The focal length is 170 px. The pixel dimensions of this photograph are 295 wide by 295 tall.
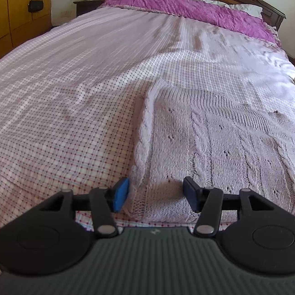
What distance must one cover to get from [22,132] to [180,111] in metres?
0.24

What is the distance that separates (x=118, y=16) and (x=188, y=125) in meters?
0.95

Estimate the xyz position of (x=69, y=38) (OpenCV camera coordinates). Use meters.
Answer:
(-0.284, -0.381, 0.460)

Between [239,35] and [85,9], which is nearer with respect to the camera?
[239,35]

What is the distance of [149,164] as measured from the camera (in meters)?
0.18

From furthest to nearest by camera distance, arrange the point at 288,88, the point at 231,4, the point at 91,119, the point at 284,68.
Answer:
the point at 231,4
the point at 284,68
the point at 288,88
the point at 91,119

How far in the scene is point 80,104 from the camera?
0.26 meters

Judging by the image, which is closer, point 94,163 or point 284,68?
point 94,163

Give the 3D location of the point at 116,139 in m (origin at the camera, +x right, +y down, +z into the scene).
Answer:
(-0.041, -0.011, 0.217)

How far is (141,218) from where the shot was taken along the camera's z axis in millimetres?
154

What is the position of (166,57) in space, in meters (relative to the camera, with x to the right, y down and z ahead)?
(0.047, -0.227, 0.384)

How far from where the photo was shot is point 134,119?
0.802ft

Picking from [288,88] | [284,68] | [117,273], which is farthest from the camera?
[284,68]

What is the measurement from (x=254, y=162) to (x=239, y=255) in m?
0.20

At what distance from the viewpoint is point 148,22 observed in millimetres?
726

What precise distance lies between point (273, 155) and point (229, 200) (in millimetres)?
209

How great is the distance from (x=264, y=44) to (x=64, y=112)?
1671 millimetres

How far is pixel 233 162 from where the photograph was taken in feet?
0.66

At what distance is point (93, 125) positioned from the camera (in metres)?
0.22

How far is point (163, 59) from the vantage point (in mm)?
376

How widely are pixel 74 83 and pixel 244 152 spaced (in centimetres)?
31.6

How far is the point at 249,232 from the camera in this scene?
52 millimetres

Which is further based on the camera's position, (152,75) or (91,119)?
(152,75)
